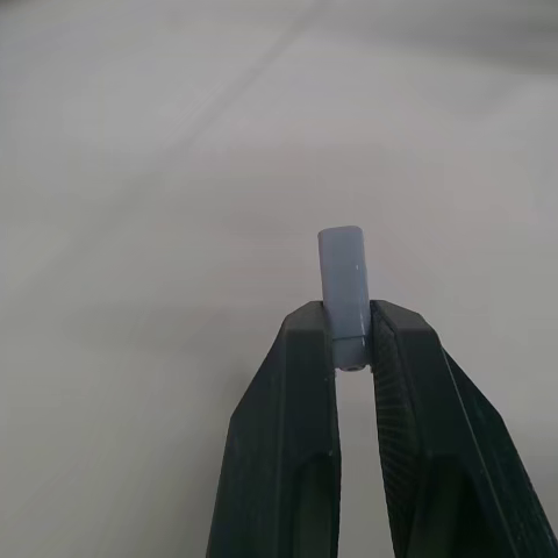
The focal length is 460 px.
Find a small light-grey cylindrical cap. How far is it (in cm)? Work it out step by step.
Location: (342, 279)
Edge pixels: (339, 226), (353, 370)
Apparent span = sqrt((353 - 339)^2 + (370 - 226)^2) = 145 px
True span: about 3.0 cm
Depth = focal length * true span / apparent span = 460 * 3.0 / 145 = 9.5 cm
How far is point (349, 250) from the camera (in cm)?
9.6
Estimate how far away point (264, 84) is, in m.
0.265
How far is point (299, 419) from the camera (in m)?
0.063
